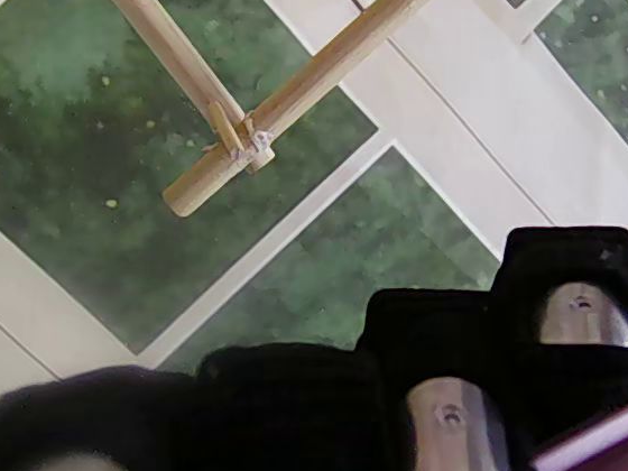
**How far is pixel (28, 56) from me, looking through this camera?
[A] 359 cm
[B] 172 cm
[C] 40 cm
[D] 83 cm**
[C] 40 cm

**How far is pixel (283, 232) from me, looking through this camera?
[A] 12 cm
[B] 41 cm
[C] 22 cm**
[B] 41 cm

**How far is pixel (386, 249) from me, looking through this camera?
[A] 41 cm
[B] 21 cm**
[A] 41 cm

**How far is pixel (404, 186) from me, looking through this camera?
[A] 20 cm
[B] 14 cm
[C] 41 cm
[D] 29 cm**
[C] 41 cm

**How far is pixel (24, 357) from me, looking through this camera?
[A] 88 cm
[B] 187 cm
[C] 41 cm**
[C] 41 cm

